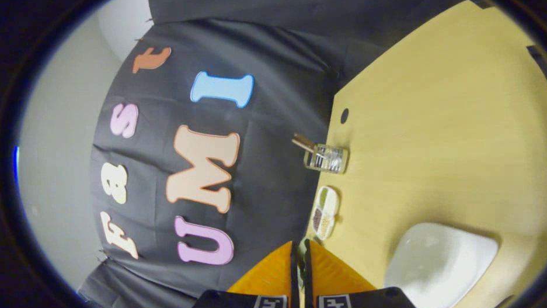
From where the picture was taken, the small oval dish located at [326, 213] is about 546 mm away.
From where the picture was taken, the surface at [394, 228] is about 247 mm away.
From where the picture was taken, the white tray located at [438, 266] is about 116 mm away.
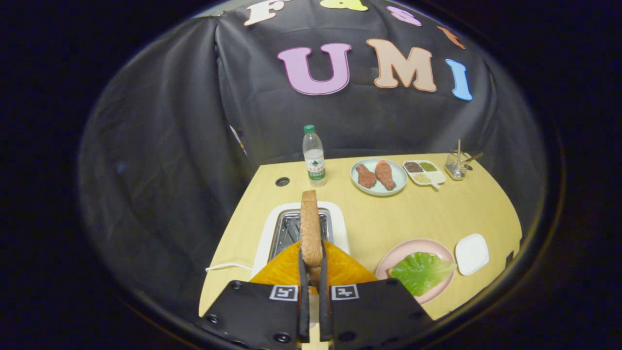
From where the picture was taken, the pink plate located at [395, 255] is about 281 mm away.
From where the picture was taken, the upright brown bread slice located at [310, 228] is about 121 mm away.
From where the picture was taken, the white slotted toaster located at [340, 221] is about 204 mm away.
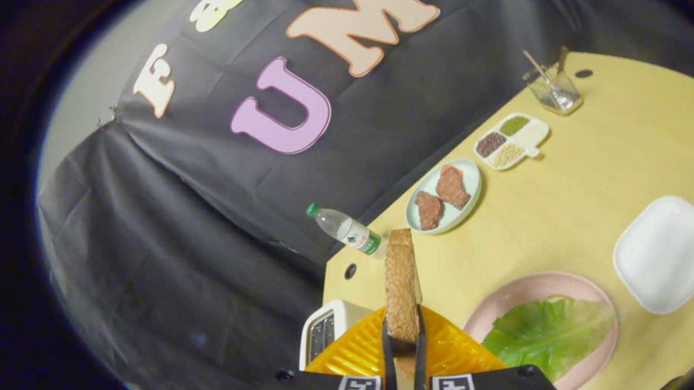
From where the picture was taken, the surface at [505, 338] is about 200 mm away.
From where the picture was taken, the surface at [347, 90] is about 706 mm away.
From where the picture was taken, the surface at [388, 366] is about 74 mm away.
